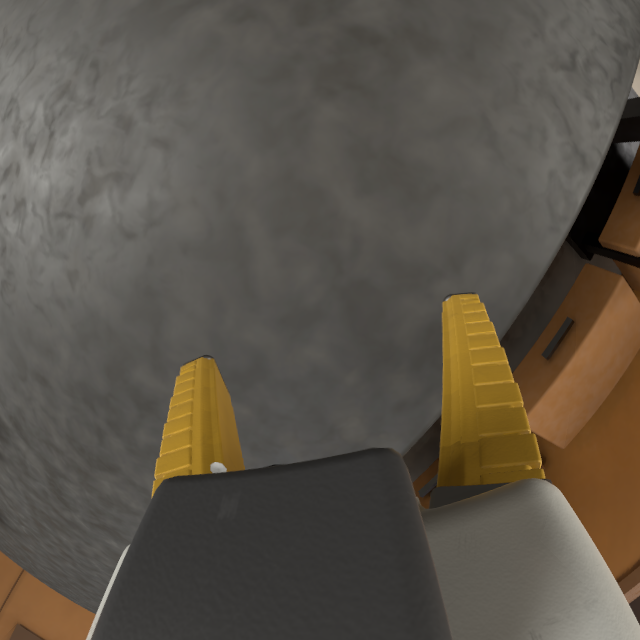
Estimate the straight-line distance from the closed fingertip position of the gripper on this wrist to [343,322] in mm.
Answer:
104

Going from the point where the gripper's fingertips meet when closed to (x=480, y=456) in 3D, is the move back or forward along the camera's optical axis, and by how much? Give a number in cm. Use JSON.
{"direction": "back", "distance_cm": 10.7}

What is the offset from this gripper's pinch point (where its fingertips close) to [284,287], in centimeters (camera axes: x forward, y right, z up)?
(9.2, -3.4, 4.2)

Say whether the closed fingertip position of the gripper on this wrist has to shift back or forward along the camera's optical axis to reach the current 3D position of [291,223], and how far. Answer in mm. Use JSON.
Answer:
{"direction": "forward", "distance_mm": 74}

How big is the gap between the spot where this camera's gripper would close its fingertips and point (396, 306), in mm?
115

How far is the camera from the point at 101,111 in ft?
0.669

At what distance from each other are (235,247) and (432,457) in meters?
1.499

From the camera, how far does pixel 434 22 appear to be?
0.177 metres

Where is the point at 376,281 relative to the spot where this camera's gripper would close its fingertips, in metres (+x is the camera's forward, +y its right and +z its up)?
(0.089, 0.040, 0.046)

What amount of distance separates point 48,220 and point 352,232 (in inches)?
11.84

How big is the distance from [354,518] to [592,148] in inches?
14.32

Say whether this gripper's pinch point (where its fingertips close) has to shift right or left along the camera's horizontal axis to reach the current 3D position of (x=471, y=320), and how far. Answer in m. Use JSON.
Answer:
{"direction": "right", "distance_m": 0.055}

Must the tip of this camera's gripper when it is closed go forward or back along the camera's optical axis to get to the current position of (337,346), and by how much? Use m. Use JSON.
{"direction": "forward", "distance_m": 0.109}

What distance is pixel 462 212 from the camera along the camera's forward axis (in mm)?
236

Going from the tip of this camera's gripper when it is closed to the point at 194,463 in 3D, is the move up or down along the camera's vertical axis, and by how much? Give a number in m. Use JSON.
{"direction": "down", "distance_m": 0.027}

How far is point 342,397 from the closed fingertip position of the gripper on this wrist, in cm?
14.0

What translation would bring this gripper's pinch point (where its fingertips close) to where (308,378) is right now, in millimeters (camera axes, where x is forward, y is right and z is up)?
(121, -16, -37)

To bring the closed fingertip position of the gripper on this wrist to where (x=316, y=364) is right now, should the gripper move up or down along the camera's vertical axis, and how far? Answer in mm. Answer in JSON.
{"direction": "down", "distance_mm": 24}

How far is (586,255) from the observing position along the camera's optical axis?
3.268 ft

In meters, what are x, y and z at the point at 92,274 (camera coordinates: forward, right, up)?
(0.258, -0.218, 0.044)
